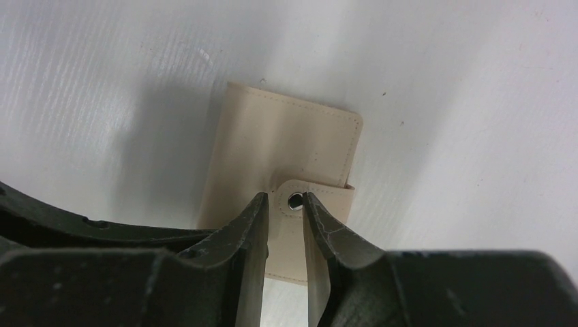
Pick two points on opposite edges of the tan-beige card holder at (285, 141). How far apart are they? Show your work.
Real size ≈ 8.0 cm
Edge pixels: (209, 169), (350, 204)
Apparent size = √((350 − 209)² + (204 − 169)²) = 145 px
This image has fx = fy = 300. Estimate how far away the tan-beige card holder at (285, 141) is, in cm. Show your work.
Depth = focal length × real size / apparent size = 300 × 8.0 / 145 = 16.6 cm
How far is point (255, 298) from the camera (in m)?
0.093
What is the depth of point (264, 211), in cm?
12.5
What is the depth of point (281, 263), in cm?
17.0
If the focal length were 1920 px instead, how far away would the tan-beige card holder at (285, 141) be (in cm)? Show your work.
Depth = focal length × real size / apparent size = 1920 × 8.0 / 145 = 105.9 cm
